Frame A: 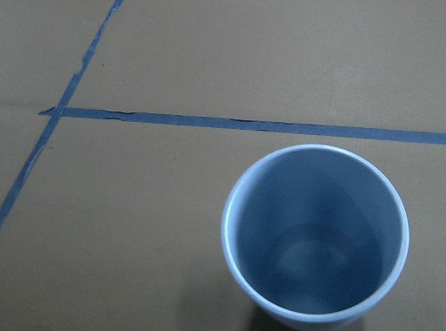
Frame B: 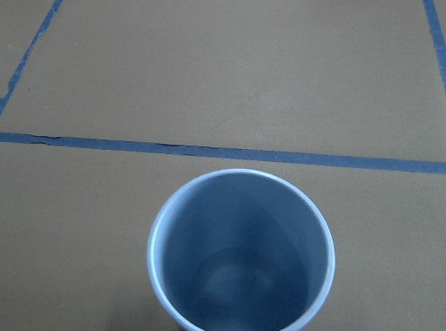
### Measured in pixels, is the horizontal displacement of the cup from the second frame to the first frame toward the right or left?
Right.

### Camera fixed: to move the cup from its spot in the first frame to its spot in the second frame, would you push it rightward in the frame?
No.

